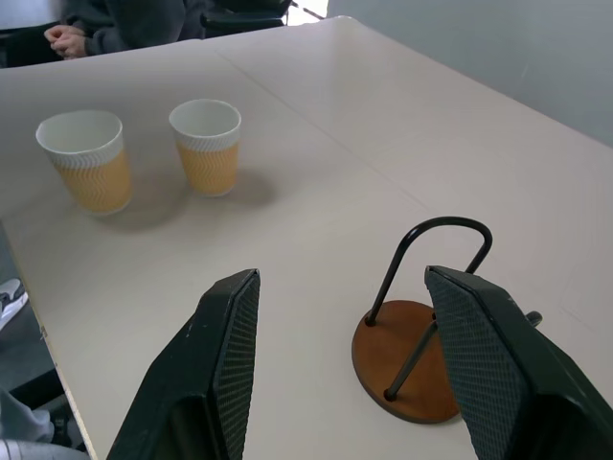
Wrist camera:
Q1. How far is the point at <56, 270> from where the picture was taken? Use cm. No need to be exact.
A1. 33

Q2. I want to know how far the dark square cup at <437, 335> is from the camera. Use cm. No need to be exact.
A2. Dark square cup not visible.

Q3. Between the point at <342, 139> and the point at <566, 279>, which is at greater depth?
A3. point at <342, 139>

